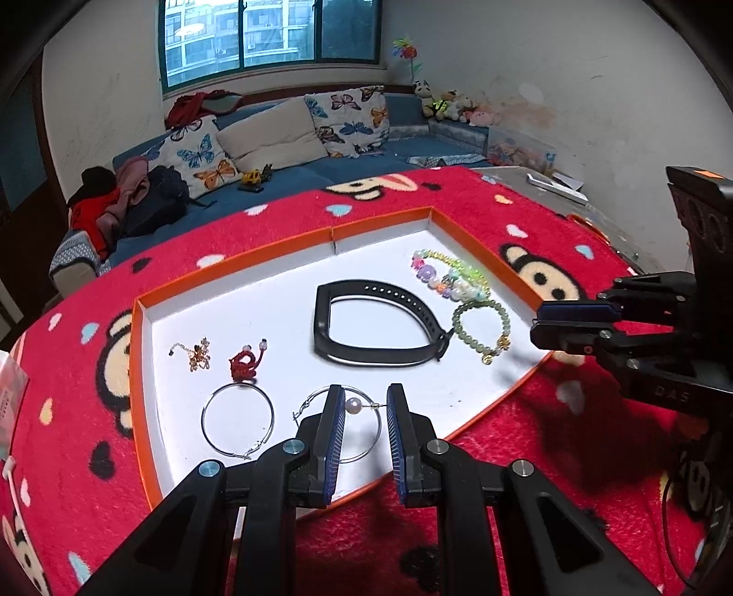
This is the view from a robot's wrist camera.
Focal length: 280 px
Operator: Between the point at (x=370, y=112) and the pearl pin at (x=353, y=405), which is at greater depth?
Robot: In this photo, of the point at (x=370, y=112) and the pearl pin at (x=353, y=405), the more distant one is the point at (x=370, y=112).
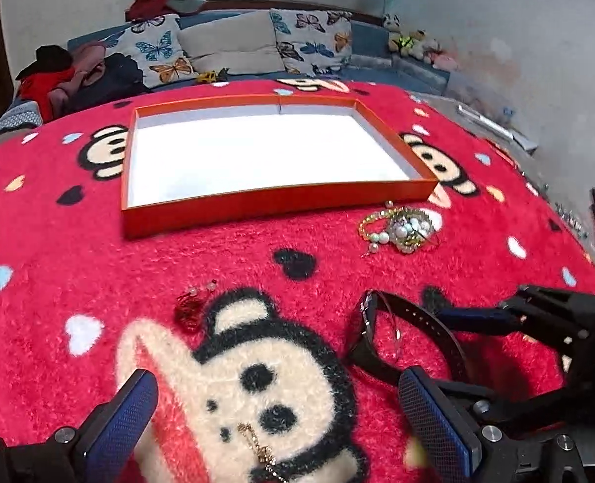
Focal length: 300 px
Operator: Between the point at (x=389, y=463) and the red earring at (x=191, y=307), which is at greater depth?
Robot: In this photo, of the point at (x=389, y=463) and the red earring at (x=191, y=307), the more distant one is the red earring at (x=191, y=307).
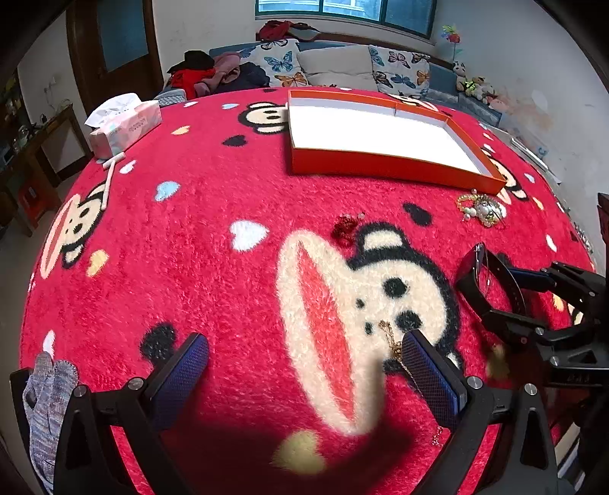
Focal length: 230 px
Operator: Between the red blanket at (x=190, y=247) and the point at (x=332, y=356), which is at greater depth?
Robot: In this photo, of the red blanket at (x=190, y=247) and the point at (x=332, y=356), the more distant one is the red blanket at (x=190, y=247).
